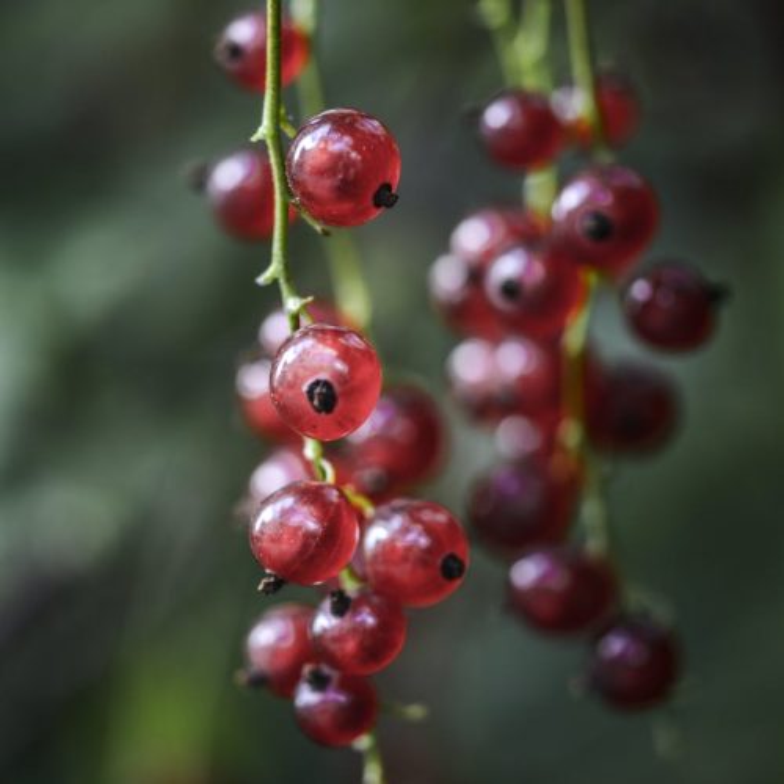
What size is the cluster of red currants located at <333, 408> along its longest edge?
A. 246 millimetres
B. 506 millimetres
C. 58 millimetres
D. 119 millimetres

C.

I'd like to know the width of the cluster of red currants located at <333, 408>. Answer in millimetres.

15 millimetres.

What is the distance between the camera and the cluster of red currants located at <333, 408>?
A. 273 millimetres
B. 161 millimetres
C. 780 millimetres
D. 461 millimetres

B.

